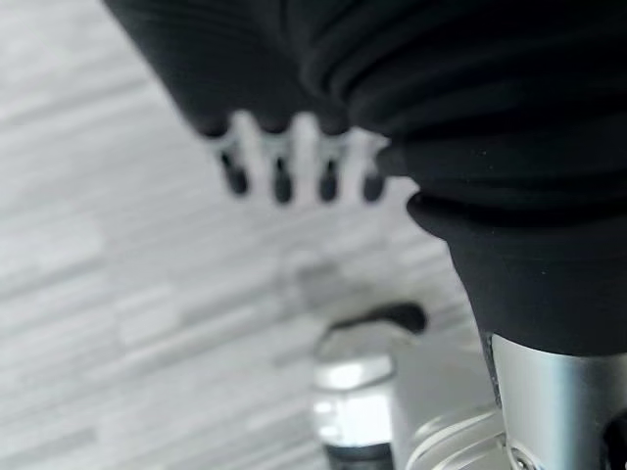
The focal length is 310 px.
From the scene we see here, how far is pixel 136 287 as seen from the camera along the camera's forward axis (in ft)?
1.798

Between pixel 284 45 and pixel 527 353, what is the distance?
0.127m

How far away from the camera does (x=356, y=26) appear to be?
6.5 cm

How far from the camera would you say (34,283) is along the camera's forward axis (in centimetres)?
54.4

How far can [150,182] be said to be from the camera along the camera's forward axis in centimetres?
59.9

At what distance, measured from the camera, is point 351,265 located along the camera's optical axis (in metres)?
0.570

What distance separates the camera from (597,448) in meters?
0.118

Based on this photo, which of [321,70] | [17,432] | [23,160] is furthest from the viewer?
[23,160]

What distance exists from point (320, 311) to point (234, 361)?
0.169m

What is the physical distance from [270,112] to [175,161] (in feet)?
1.903

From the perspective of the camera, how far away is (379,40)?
0.073 m

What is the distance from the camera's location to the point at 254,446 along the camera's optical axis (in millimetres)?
495

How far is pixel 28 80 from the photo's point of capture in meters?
0.646

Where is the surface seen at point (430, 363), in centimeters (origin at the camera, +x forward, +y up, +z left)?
(24.6, -8.9, -8.8)

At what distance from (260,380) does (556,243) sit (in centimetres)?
51.2

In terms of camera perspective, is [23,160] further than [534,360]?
Yes

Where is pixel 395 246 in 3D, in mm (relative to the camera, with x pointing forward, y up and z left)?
(582, 12, -143)

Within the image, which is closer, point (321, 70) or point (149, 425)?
point (321, 70)

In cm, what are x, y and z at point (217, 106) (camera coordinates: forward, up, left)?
(10.8, 5.1, 3.6)

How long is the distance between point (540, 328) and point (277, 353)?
0.471 meters

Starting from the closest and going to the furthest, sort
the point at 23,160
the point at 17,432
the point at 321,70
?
the point at 321,70
the point at 17,432
the point at 23,160

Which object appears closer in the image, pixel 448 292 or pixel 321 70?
pixel 321 70

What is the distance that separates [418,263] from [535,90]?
1.707 feet
